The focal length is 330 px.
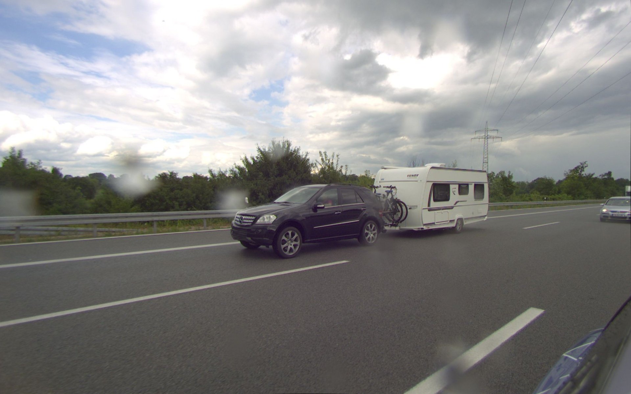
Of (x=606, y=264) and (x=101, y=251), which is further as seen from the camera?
(x=101, y=251)

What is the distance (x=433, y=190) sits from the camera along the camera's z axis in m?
11.4

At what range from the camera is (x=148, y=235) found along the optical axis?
446 inches

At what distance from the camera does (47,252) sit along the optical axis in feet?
26.0

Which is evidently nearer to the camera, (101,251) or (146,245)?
(101,251)

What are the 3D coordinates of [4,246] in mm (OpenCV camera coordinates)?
(-8345, 1403, 8883)

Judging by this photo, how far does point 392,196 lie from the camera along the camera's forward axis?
11333mm

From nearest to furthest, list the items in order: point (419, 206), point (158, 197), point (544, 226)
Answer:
point (419, 206) < point (544, 226) < point (158, 197)

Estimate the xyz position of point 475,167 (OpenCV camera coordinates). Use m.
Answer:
(6.76, -1.01, 13.41)

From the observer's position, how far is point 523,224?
16422 millimetres

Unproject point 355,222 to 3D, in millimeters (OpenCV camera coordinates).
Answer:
(1213, 787, 9050)

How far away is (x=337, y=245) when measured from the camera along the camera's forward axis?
937cm

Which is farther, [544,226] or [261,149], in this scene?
[261,149]

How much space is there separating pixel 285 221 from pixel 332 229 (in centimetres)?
151

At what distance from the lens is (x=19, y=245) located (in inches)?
356

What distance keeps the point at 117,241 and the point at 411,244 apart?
8.86 m

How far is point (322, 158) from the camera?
2523cm

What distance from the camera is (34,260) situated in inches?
272

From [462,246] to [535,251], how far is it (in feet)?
5.64

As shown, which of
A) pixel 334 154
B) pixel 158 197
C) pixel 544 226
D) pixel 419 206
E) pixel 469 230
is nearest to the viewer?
pixel 419 206

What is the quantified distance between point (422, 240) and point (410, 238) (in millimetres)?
469

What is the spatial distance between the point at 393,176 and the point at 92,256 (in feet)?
32.2

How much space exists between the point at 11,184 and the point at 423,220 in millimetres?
17842
